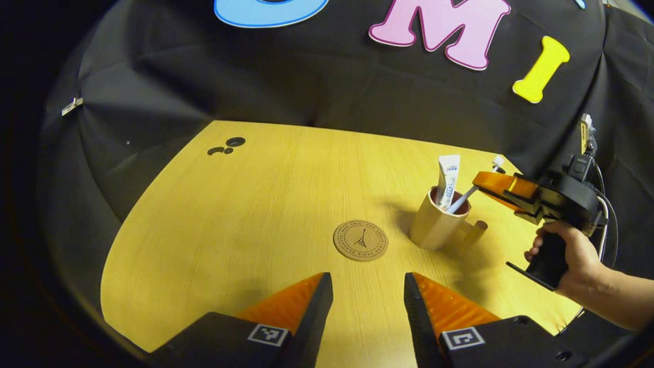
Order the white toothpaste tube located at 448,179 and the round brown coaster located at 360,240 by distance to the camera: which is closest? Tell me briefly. Looks like the white toothpaste tube.
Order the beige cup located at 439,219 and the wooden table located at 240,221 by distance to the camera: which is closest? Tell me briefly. Looks like the beige cup.
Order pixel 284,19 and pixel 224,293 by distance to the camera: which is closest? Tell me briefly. Looks like pixel 224,293.
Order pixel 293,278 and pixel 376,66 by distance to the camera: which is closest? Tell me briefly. Looks like pixel 293,278.
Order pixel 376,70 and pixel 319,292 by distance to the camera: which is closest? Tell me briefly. Looks like pixel 319,292.
